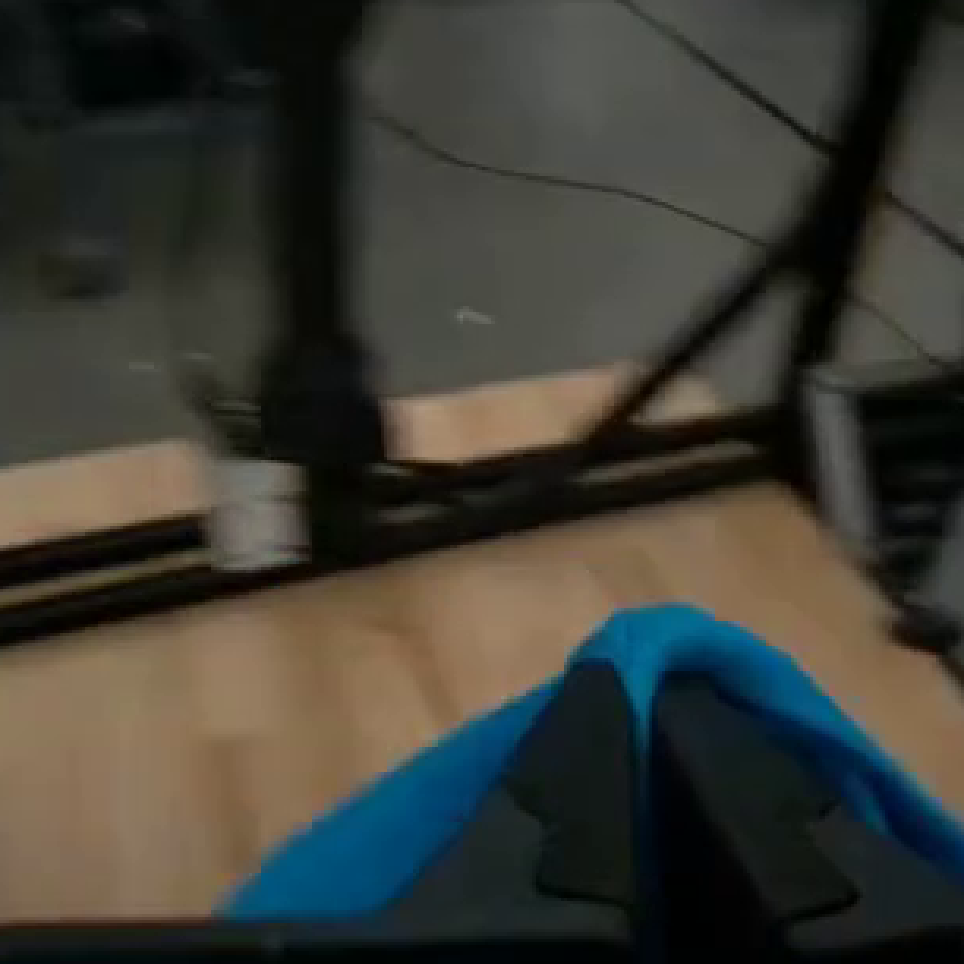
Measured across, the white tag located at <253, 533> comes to 6.1 cm.
